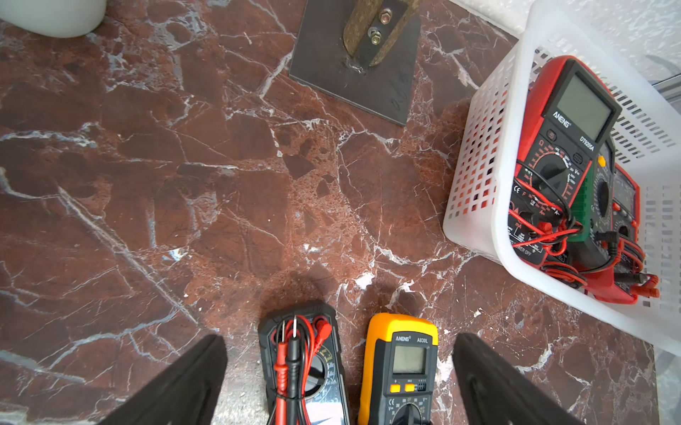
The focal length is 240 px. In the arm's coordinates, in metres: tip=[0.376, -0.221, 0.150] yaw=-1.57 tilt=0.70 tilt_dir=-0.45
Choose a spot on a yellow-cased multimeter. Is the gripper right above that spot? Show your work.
Yellow-cased multimeter: at (400, 355)
Where the gripper would land: (287, 290)
Gap right in the image ≈ 0.099 m
Gap up in the image ≈ -0.053 m
Image right, in the arm's axes = (cos(yaw), sin(yaw)) = (cos(-1.57), sin(-1.57)) = (0.001, -1.000)
Image up, in the arm's axes = (-sin(yaw), cos(yaw)) = (1.000, 0.001)
Move = gap right × image right + gap up × image up = 0.099 × (0.001, -1.000) + (-0.053) × (1.000, 0.001) = (-0.053, -0.099) m
Target = tip + move = (0.376, -0.221) + (-0.053, -0.099) = (0.323, -0.320) m
Length of the move = √((-0.053)² + (-0.099)²) = 0.112 m
Lined up (within 0.02 m)? 0.112 ≥ 0.02, so no
